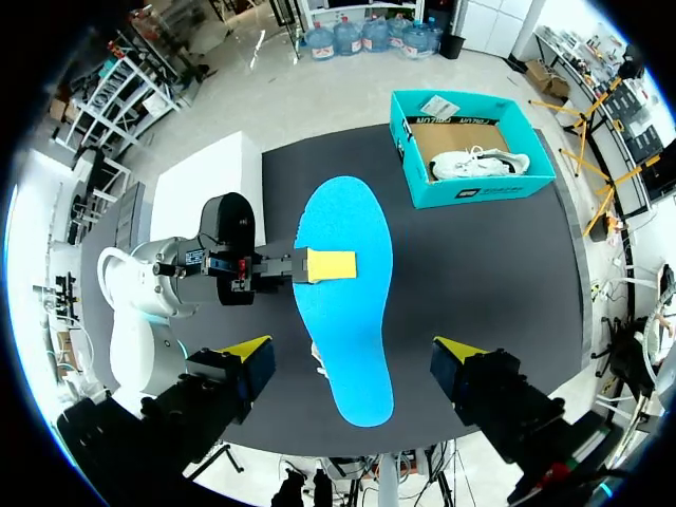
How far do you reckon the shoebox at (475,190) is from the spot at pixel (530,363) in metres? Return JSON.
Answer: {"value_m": 0.544}
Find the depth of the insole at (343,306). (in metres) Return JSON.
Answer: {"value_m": 0.185}
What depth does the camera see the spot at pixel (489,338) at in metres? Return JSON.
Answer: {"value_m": 0.490}
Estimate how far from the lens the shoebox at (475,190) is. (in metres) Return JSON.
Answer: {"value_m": 0.454}
